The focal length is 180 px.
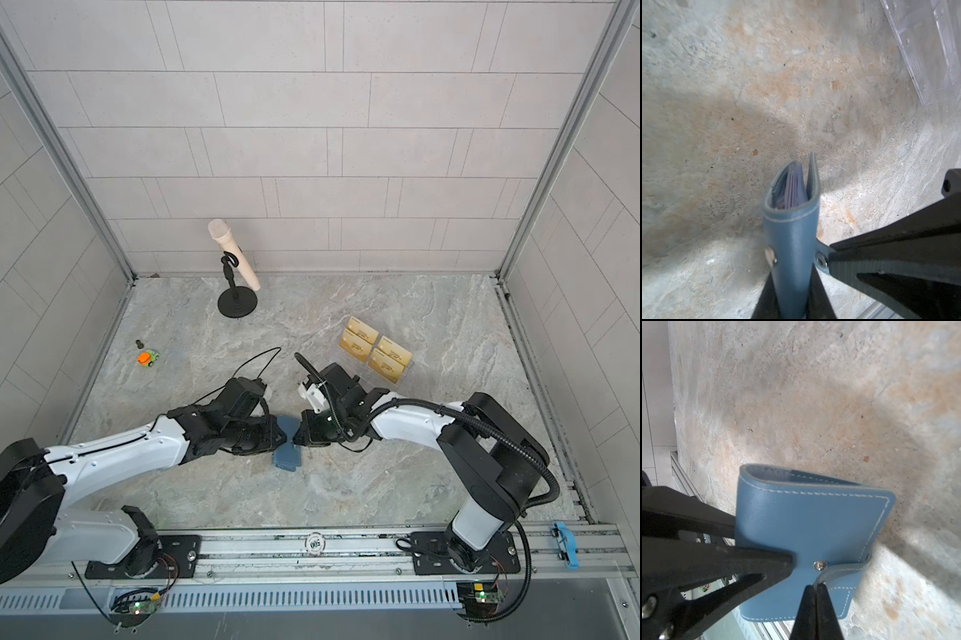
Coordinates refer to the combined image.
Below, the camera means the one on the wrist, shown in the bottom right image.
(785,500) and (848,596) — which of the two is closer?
(785,500)

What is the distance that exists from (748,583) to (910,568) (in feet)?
0.308

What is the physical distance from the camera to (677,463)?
518mm

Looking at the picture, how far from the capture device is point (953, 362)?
0.080m

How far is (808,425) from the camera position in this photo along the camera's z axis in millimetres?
148

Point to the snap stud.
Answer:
(820, 564)

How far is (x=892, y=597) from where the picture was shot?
109mm

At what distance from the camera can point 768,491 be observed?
76mm

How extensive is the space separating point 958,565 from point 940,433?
0.204ft

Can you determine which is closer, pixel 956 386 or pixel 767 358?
pixel 956 386

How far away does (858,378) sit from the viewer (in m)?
0.113

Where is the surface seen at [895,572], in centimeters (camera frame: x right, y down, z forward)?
(6.0, 5.5, 10.6)

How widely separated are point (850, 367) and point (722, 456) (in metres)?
0.229

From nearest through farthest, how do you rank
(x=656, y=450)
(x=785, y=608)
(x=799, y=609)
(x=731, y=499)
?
(x=799, y=609) → (x=785, y=608) → (x=731, y=499) → (x=656, y=450)

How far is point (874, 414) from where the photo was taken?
0.108 m

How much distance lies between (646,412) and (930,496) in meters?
0.621

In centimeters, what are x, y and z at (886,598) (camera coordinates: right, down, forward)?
(5.7, 7.4, 11.2)

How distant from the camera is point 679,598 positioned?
95mm
